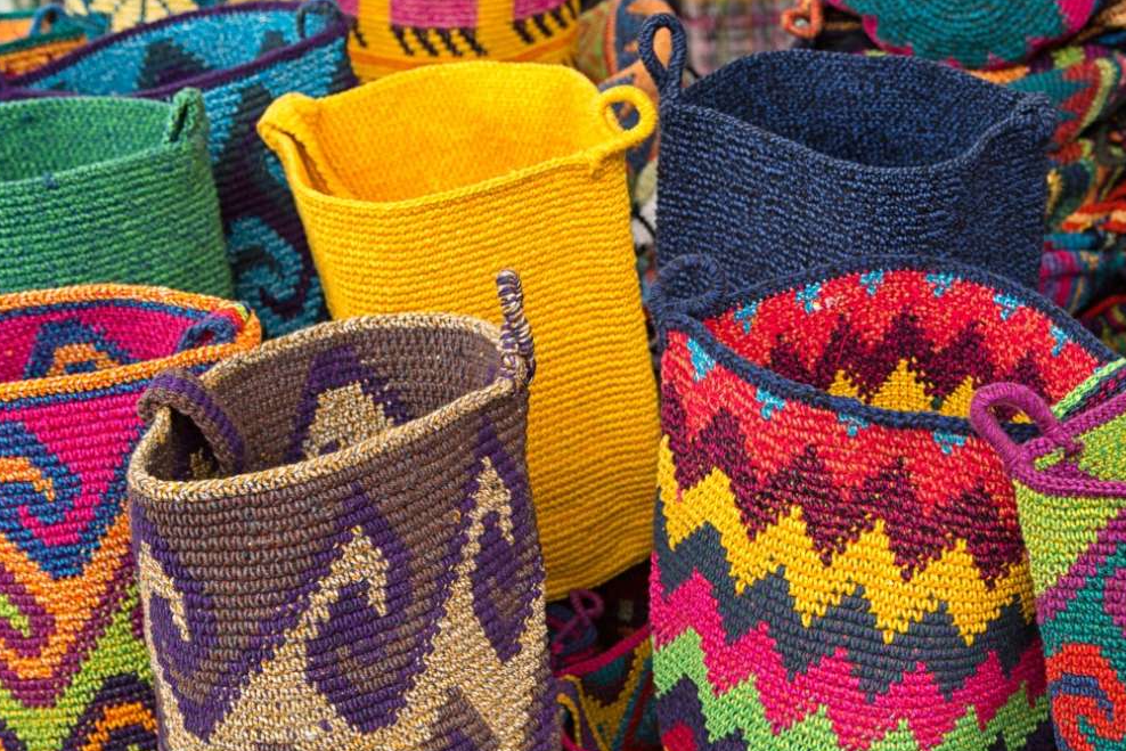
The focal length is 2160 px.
Distance of the woven basket at <348, 635> relative to the yellow basket at <478, 219>? -> 27.4 cm
Determine whether the spot at <555, 491> is positioned farther from the camera than the woven basket at <348, 635>. (yes/no) -> Yes
From where this photo was taken, how far away is the yellow basket at <478, 219>? -> 112.7 cm
The spot at <178, 39> or the spot at <366, 552>: which one is nearer the camera? -> The spot at <366, 552>
Which is further off, the spot at <482, 31> or the blue woven basket at <846, 164>? -> The spot at <482, 31>
